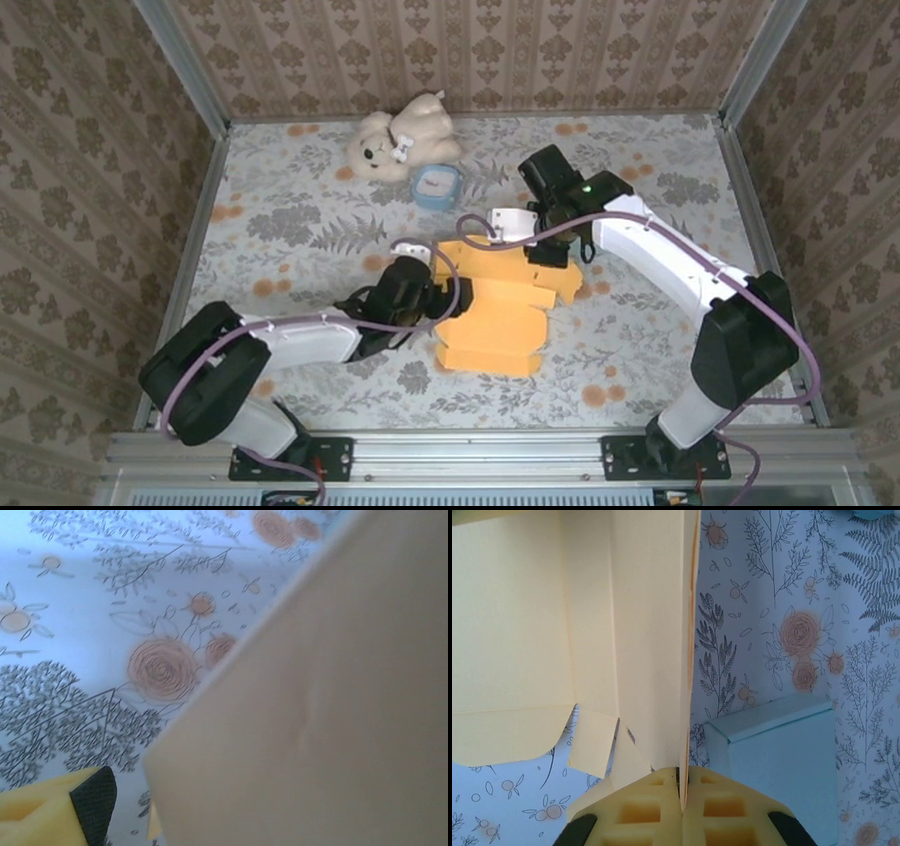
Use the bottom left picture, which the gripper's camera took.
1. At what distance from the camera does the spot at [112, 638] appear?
That's 15.4 centimeters.
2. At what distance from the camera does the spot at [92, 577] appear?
That's 16.2 centimeters.
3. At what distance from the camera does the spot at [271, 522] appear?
That's 24.6 centimeters.
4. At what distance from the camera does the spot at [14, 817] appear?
That's 7.0 centimeters.
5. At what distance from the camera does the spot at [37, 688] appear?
That's 13.1 centimeters.
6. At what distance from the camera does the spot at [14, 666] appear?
That's 13.1 centimeters.
